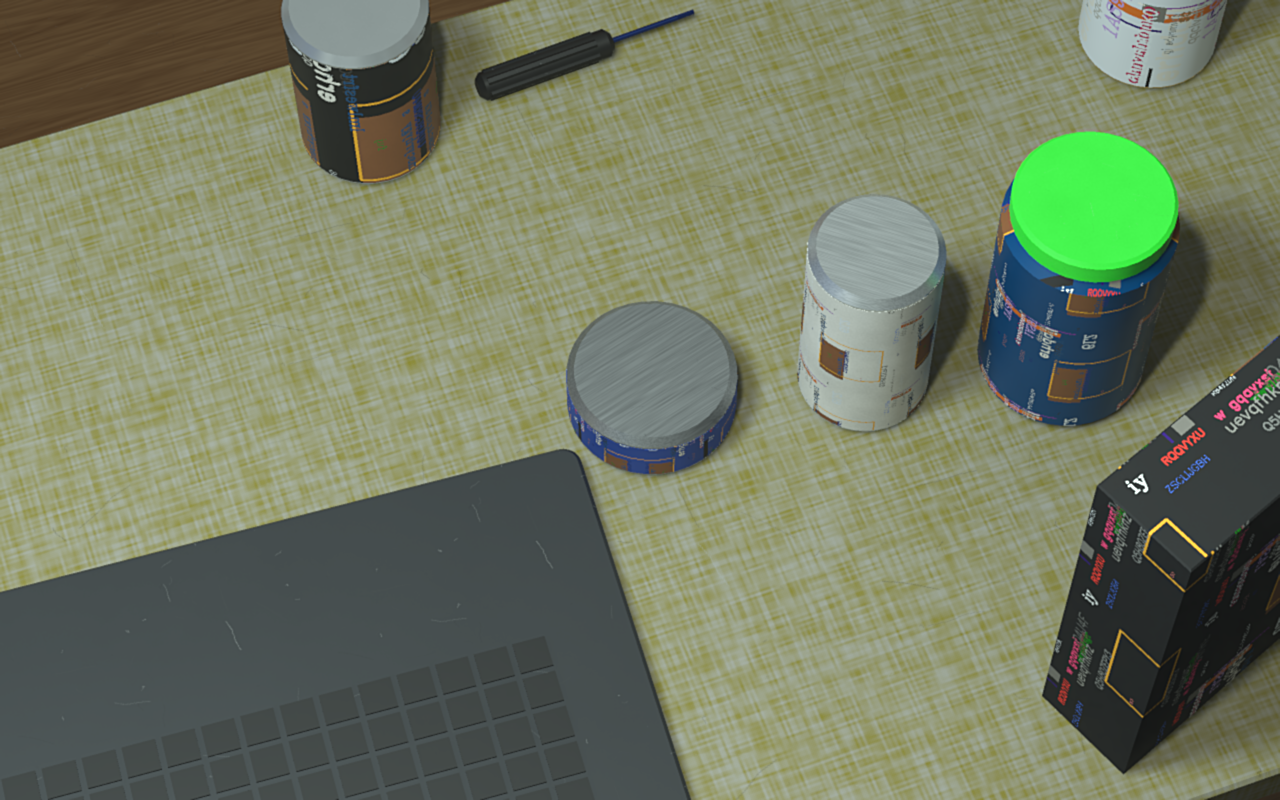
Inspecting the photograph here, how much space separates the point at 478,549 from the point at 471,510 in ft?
0.072

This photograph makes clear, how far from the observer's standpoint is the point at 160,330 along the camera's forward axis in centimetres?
157.7

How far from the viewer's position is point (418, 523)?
1507mm

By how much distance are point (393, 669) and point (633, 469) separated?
0.522 feet

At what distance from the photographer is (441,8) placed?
2.664m

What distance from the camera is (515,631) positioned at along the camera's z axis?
1477 mm

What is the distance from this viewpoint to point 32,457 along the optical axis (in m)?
1.540

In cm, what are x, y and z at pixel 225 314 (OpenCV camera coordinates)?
(-21.3, -4.4, 158.2)

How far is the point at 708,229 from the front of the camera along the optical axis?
1.607 metres

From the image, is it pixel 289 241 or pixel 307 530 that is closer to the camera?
pixel 307 530

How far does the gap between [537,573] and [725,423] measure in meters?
0.122

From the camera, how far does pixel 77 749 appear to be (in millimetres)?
1447

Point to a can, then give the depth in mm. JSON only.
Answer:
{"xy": [651, 387], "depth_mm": 1518}

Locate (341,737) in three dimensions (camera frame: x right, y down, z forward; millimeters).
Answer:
(-140, 159, 1448)

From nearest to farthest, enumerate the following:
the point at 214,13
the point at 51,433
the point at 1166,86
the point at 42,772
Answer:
the point at 42,772 → the point at 51,433 → the point at 1166,86 → the point at 214,13

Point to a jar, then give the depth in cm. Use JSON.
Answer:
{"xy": [1077, 277], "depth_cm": 143.0}

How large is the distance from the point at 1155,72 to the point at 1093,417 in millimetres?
212

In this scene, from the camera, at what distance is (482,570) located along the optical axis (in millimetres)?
1494

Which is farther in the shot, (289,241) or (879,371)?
(289,241)
